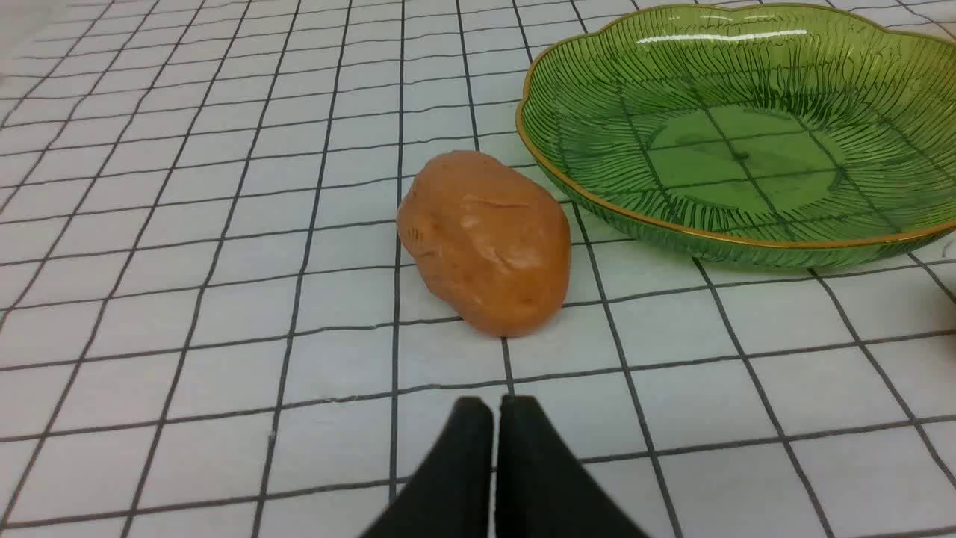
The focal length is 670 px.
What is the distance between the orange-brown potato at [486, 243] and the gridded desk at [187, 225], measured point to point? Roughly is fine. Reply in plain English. It's about 0.19 m.
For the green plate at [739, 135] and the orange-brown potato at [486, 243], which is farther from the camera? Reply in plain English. It would be the green plate.
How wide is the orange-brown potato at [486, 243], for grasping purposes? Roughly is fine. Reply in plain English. Probably around 0.08 m.
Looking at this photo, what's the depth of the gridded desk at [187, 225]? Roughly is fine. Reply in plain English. Looks like 0.37 m.
